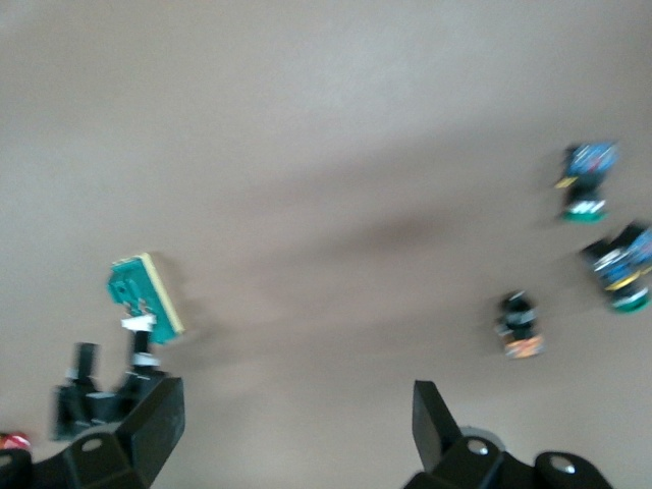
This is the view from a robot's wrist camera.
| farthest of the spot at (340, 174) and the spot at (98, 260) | The spot at (98, 260). |
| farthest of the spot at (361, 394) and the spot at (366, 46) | The spot at (361, 394). |
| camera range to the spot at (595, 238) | 421 mm. |
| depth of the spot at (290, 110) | 428 mm. |
